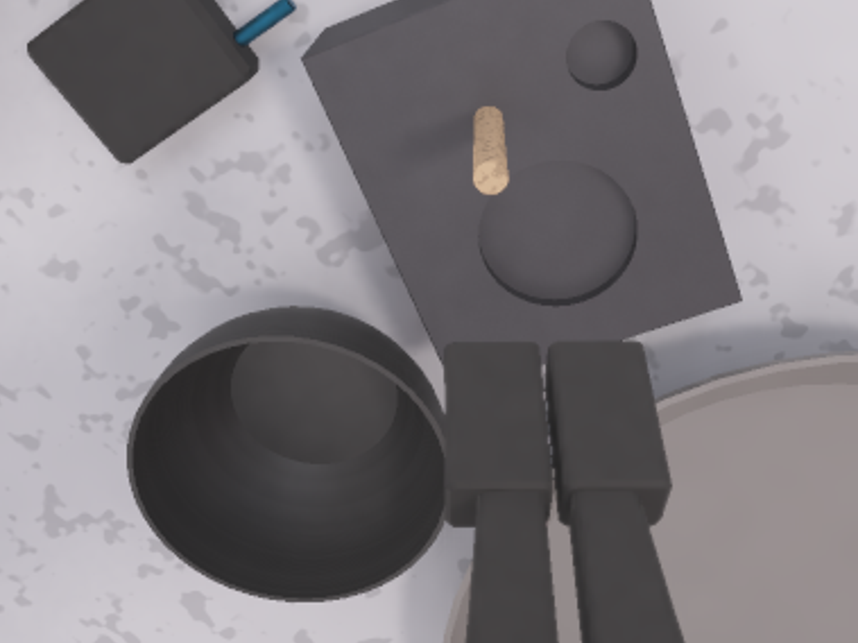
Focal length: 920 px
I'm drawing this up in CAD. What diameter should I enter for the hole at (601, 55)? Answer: 0.015 meters.
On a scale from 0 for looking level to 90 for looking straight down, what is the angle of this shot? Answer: 61°.
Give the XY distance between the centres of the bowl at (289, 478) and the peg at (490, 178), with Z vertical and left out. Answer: 0.104 meters.
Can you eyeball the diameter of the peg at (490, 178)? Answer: 0.006 meters.
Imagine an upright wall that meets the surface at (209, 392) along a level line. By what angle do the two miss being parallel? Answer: 40°.
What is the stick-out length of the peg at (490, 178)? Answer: 0.038 meters.
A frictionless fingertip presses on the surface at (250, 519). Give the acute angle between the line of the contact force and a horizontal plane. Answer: 23°.
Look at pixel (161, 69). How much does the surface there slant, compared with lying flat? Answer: 0°.
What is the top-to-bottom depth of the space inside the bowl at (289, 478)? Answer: 0.038 meters.
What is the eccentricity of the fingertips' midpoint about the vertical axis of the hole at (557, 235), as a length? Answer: 0.036 meters.
